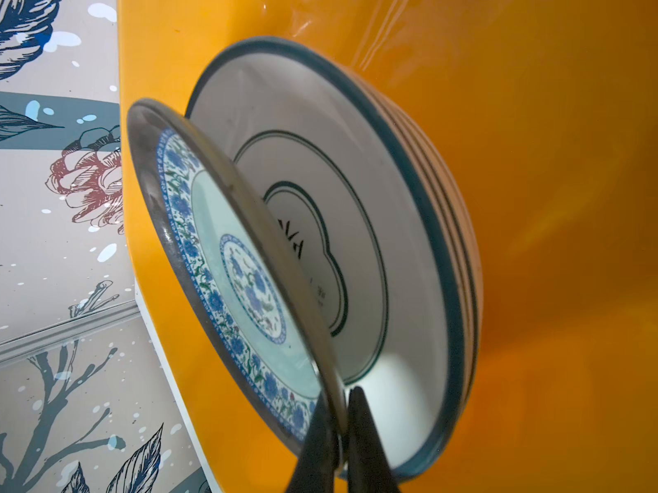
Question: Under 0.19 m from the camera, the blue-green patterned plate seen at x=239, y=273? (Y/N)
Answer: Y.

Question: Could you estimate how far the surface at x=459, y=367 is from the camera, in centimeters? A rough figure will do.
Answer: Roughly 7 cm.

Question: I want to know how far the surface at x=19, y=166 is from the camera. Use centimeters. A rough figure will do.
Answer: Maybe 42 cm.

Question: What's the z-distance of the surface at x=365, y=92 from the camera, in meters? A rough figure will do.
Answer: I'd estimate 0.07 m.

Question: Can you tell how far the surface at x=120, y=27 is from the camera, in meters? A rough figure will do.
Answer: I'd estimate 0.14 m.

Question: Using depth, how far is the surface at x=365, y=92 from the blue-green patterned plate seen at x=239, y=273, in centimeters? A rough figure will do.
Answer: Close to 11 cm.

